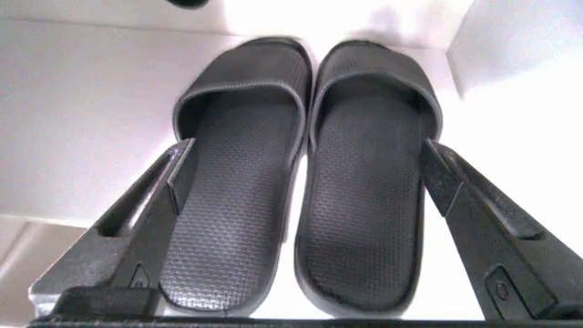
Of the spot at pixel (x=417, y=212) and the spot at pixel (x=534, y=251), which is a longer way from the camera? The spot at pixel (x=417, y=212).
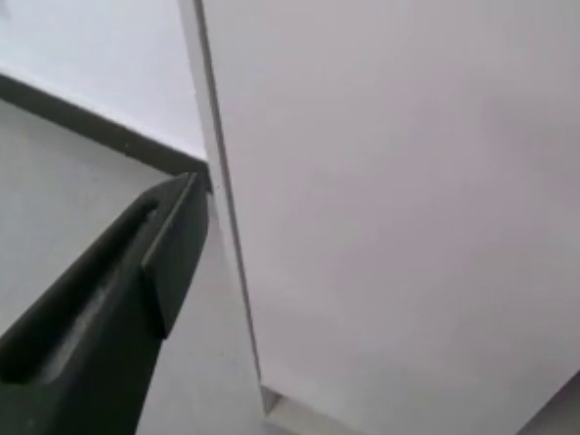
Of the cabinet at (x=428, y=71) and the spot at pixel (x=110, y=410), which is a longer way from the camera? The cabinet at (x=428, y=71).
